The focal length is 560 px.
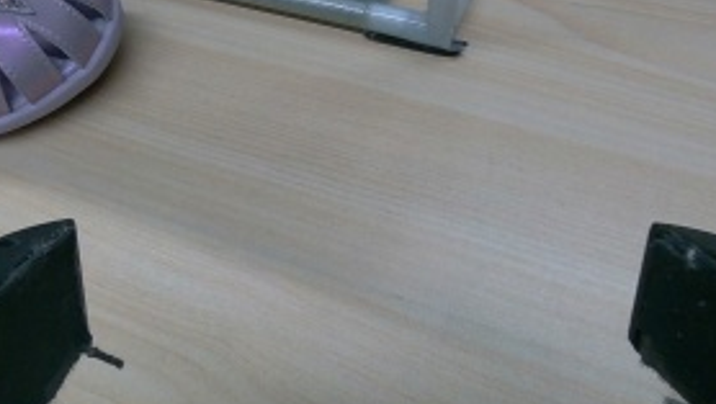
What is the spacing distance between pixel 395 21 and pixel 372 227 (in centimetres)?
8.8

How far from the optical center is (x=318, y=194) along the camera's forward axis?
18.8cm

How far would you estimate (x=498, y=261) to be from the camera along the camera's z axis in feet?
0.57

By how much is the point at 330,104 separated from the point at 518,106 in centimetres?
6.8

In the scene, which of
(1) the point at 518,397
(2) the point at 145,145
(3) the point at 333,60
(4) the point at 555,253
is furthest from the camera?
(3) the point at 333,60

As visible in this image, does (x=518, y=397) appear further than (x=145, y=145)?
No

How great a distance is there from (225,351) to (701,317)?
0.12 meters

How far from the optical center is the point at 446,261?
0.17 m

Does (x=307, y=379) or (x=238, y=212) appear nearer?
(x=307, y=379)

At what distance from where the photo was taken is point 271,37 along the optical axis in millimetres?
229

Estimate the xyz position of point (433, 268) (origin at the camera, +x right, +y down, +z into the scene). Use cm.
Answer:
(2.3, 2.0, 17.3)

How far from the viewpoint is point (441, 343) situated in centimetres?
16.1

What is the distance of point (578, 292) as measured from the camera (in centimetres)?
17.0

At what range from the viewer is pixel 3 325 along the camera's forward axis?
0.214ft

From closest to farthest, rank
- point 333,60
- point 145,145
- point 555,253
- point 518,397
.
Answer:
point 518,397 < point 555,253 < point 145,145 < point 333,60

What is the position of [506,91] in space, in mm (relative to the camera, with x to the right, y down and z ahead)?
(54, -41, 213)

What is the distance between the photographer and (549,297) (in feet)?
0.55

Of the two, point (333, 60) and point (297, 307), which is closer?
point (297, 307)

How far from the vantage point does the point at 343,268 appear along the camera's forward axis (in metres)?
0.17

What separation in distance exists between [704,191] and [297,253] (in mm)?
131

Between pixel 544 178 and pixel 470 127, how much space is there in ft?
0.10

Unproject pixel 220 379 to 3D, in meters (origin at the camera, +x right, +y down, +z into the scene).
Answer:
(-0.039, 0.050, 0.154)

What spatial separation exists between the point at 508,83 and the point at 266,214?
0.10 metres
